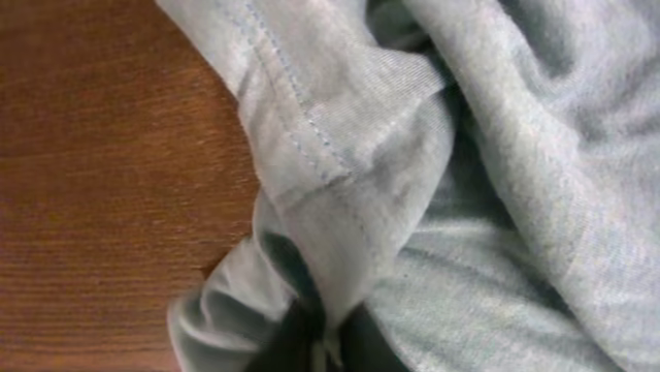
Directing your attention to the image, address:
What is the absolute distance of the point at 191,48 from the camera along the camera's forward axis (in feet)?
0.360

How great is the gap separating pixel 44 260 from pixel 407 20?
14.6cm

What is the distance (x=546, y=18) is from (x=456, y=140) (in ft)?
0.119

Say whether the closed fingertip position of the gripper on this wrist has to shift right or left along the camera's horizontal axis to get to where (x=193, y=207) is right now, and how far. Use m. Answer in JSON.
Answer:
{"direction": "left", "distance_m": 0.044}

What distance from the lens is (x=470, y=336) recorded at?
93 mm

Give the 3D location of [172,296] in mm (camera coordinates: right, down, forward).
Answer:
(-52, 36, 110)

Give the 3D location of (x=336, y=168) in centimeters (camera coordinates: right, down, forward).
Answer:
(0.1, -0.5, 9.3)

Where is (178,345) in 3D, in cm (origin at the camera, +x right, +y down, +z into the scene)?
(-4.9, 5.1, 10.7)

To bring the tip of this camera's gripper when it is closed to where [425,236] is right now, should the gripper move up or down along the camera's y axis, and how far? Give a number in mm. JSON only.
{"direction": "up", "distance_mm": 20}

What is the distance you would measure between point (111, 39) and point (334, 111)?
0.281 ft

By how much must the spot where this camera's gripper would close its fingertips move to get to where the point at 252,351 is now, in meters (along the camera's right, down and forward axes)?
(-0.024, 0.017, 0.008)

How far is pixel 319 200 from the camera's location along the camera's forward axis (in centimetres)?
9.5

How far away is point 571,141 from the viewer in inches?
3.31

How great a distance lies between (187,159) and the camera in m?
0.109

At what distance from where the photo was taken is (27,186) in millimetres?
120

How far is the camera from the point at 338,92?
0.301 ft

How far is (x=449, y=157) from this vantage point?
0.303ft

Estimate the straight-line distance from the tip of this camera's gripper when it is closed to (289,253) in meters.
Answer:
0.018

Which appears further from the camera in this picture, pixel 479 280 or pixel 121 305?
pixel 121 305

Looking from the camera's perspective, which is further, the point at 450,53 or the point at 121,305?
the point at 121,305

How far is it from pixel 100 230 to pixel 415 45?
119 mm

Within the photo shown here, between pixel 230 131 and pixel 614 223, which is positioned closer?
pixel 614 223

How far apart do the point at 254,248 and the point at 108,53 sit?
3.36 inches

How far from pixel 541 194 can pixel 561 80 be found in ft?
0.098

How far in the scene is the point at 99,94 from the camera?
0.378ft
